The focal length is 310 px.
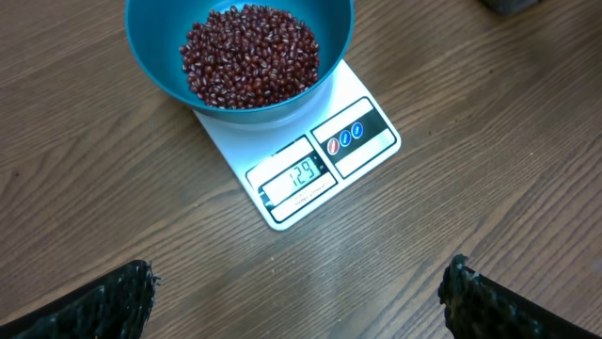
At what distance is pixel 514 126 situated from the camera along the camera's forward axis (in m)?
0.32

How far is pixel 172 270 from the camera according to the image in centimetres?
27.3

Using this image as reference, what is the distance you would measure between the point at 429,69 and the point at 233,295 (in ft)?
1.01

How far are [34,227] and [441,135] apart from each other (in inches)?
15.88

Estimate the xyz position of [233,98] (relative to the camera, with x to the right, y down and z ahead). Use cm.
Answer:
(-5.8, -6.1, 25.9)

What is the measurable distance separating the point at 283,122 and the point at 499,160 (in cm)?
22.6

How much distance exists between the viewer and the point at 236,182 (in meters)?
0.30

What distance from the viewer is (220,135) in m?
0.28

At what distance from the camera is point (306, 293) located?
0.27m

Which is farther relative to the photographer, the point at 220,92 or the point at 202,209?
the point at 202,209

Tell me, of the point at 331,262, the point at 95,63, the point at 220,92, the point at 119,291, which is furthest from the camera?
the point at 95,63

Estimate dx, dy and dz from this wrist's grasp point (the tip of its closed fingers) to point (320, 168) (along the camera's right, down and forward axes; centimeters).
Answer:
(1.8, -3.6, 19.0)

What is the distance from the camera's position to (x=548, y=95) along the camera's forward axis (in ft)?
1.10

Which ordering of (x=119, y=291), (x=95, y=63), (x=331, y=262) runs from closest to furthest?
1. (x=119, y=291)
2. (x=331, y=262)
3. (x=95, y=63)

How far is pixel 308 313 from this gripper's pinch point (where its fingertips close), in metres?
0.20

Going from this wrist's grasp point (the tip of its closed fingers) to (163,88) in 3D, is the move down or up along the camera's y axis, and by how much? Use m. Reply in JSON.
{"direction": "up", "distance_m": 0.089}

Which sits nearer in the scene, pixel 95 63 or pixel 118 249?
pixel 118 249

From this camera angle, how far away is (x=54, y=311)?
0.06 metres

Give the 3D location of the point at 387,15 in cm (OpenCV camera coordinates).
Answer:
(9.8, -17.9, 35.1)

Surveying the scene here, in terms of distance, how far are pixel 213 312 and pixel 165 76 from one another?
0.663 feet

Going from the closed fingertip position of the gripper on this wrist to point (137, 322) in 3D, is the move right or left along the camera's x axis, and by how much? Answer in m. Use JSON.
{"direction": "left", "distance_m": 0.047}

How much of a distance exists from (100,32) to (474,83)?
0.41m

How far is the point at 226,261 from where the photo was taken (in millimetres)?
277

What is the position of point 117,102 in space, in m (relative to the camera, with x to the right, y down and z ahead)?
(-0.191, -0.070, 0.312)

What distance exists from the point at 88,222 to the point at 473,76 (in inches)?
16.54

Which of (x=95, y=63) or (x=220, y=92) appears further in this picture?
(x=95, y=63)

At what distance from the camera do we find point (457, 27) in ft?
1.15
